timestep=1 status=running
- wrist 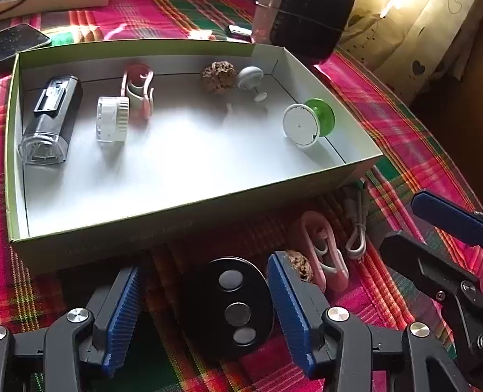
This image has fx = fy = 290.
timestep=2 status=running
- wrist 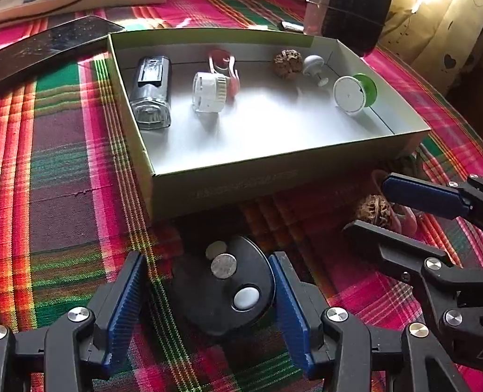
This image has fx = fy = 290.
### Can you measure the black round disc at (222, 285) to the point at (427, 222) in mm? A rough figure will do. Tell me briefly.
Best guess: 175 millimeters.

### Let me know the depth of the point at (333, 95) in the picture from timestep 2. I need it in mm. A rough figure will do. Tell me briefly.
Close to 258 millimeters.

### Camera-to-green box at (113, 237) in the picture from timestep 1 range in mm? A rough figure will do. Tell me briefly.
Estimated at 108 millimeters.

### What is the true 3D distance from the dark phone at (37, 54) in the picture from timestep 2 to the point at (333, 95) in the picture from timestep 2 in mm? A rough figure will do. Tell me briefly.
About 277 millimeters apart.

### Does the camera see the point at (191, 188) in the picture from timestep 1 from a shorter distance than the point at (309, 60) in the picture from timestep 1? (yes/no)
yes

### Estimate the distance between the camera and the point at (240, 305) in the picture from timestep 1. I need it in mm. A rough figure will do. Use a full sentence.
The point at (240, 305) in the picture from timestep 1 sits about 116 millimeters away.

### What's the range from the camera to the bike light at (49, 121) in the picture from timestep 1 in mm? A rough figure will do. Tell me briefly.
Depth: 128 millimeters.

